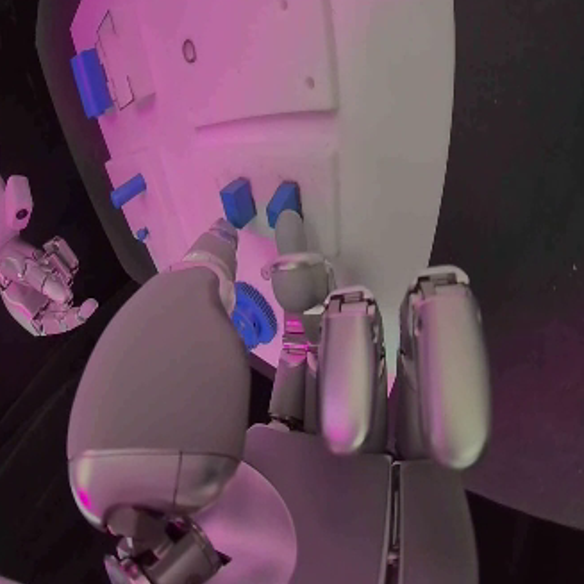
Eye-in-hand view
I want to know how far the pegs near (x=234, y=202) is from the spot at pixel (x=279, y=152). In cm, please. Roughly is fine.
They're about 4 centimetres apart.
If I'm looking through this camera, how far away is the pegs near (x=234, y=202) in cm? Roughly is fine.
Depth: 14 centimetres.
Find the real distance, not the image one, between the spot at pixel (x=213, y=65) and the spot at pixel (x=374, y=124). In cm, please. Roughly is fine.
9 centimetres
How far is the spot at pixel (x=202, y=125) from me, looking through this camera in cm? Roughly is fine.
Maybe 15 centimetres.
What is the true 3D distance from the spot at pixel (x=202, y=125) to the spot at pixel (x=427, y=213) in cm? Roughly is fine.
It's about 15 centimetres.
